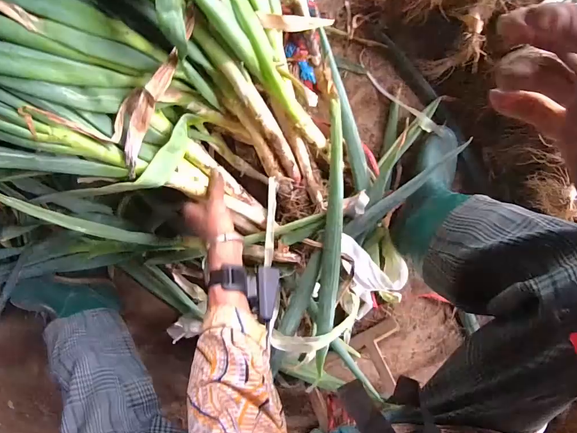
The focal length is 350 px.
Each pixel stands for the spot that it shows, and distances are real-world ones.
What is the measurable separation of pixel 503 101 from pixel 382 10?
48.9 cm

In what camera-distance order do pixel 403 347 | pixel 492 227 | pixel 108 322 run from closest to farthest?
pixel 492 227
pixel 108 322
pixel 403 347

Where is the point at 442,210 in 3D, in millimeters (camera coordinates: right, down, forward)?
(224, -8, 477)

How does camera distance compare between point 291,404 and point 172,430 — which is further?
point 291,404

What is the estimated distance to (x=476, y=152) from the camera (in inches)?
24.20

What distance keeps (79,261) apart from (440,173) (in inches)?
26.61

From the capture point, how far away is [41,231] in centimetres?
50.6

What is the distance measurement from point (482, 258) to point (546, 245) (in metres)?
0.075

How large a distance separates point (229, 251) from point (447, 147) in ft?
1.361

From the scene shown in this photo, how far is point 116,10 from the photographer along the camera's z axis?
0.347 metres

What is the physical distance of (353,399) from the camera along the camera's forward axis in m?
0.383

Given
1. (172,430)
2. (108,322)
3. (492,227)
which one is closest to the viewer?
(492,227)

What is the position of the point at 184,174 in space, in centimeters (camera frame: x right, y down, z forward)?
(-14.7, -5.9, 48.1)

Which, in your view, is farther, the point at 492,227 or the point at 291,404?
the point at 291,404

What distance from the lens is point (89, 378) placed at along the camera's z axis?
392mm

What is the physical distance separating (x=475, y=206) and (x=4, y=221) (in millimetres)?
760

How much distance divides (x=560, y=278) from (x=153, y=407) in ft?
1.703

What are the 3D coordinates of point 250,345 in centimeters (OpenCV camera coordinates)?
(-3.9, 14.0, 36.3)

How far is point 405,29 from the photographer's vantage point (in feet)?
1.819

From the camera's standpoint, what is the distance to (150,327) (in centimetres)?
75.2

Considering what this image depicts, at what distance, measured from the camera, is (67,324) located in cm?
48.9

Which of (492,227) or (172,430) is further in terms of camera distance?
(172,430)

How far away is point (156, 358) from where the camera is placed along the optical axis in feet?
2.454
